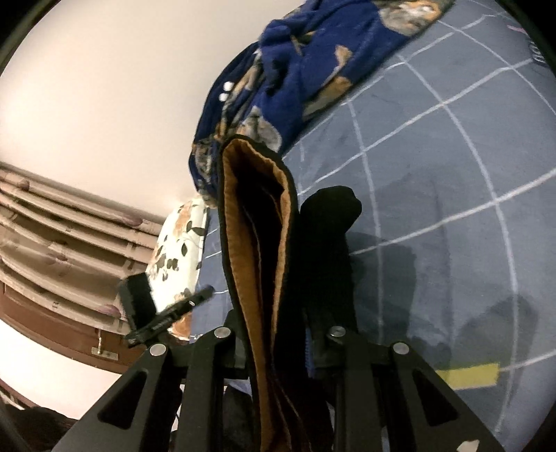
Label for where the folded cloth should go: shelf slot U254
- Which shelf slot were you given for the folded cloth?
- Shelf slot U254
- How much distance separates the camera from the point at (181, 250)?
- About 80.8 centimetres.
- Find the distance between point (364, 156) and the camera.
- About 24.1 centimetres.
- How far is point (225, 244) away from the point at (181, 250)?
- About 81.4 centimetres.
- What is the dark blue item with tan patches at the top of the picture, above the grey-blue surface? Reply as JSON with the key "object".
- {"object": "patterned fabric"}
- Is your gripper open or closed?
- I can't tell for certain from this view whether the gripper is open or closed.
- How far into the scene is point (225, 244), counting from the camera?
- About 8.3 centimetres.
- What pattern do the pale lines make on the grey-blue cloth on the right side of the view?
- A checked grid
